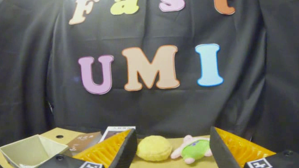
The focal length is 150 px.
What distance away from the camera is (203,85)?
976mm

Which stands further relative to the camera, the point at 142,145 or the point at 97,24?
the point at 97,24

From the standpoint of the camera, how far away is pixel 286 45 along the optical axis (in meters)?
0.678

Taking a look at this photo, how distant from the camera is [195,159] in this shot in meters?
0.542

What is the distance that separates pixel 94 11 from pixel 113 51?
519mm

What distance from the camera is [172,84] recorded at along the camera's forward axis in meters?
1.015

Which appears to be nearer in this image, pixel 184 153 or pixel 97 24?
pixel 184 153

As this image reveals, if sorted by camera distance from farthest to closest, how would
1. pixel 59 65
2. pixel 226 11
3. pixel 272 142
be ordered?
pixel 59 65, pixel 226 11, pixel 272 142

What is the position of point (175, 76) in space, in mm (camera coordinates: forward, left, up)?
(1016, -182, 62)

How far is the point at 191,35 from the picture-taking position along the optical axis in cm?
100.5

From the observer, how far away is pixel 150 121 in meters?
1.051

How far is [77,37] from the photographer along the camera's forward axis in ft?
3.804

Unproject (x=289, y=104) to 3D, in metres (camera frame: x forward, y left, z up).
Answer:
(0.625, -0.889, -0.185)

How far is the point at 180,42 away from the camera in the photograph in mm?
1015

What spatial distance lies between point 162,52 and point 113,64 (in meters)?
0.384

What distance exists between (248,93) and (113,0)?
1.449 m

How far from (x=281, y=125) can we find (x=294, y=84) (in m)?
0.341
